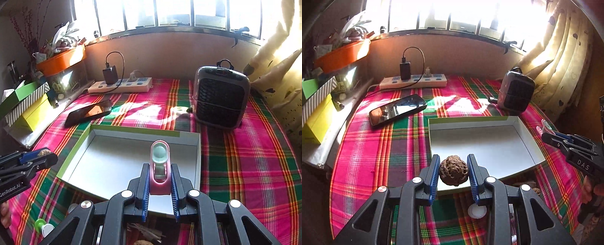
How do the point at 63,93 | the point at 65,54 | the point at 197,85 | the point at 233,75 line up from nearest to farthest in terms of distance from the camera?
1. the point at 233,75
2. the point at 197,85
3. the point at 65,54
4. the point at 63,93

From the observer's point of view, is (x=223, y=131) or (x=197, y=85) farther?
(x=223, y=131)

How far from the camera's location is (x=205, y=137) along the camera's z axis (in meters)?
0.269

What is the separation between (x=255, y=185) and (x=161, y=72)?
0.523 m

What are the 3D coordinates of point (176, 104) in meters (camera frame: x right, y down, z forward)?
(0.073, -0.052, 0.377)

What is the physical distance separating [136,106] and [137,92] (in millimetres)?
92

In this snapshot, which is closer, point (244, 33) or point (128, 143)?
point (128, 143)

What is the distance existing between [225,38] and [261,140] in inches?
15.00

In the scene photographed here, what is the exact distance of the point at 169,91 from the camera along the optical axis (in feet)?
1.452

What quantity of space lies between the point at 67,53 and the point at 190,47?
0.506 metres

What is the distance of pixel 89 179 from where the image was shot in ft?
0.718

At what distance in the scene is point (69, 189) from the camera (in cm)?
20.7

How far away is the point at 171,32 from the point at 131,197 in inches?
21.43

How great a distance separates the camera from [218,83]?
0.223m

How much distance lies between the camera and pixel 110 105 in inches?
15.45

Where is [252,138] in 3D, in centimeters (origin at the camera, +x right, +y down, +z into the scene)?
(23.7, 3.2, 24.8)

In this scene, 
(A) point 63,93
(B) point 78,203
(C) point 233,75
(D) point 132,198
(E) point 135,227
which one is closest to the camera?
(D) point 132,198

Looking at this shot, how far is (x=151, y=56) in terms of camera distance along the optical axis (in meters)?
0.521

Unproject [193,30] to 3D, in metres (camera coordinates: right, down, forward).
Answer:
(0.150, -0.354, 0.402)

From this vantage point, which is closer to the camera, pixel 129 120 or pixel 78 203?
pixel 78 203

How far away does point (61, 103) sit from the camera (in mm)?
509

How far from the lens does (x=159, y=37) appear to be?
0.460 metres

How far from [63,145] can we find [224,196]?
383 mm
